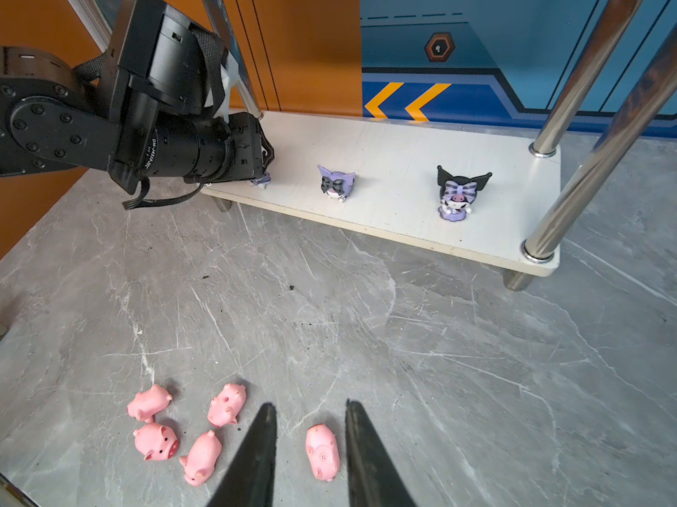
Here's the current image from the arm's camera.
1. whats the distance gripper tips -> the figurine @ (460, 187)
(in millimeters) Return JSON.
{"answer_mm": 293}
